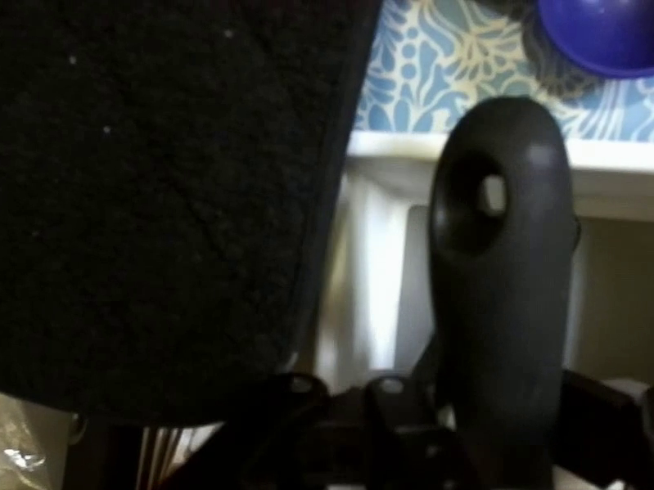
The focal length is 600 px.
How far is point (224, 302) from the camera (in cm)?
13.4
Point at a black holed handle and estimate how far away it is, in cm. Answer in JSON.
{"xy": [500, 256], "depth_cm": 10.1}
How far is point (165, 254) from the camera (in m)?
0.14
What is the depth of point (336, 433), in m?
0.11
